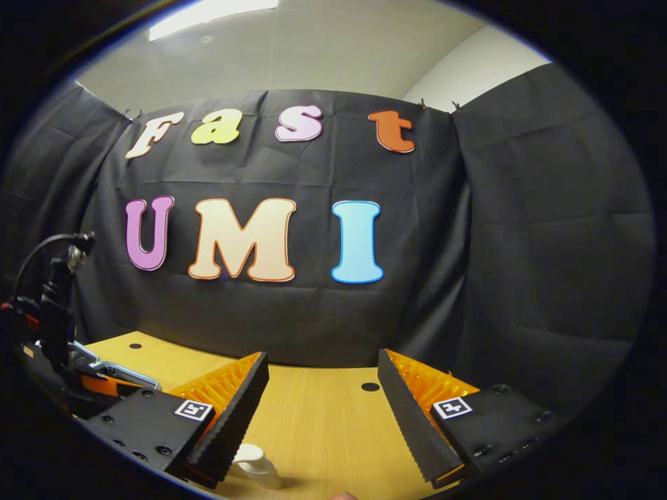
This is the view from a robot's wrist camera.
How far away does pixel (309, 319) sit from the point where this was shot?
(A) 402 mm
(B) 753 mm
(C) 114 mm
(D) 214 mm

B

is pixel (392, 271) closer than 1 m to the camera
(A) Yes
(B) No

A

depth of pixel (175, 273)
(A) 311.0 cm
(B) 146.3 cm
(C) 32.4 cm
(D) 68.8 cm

D

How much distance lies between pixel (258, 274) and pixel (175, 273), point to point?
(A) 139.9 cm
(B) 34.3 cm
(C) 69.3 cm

B

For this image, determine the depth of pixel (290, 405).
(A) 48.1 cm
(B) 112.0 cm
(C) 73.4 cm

A

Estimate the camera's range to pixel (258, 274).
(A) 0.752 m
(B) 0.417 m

A

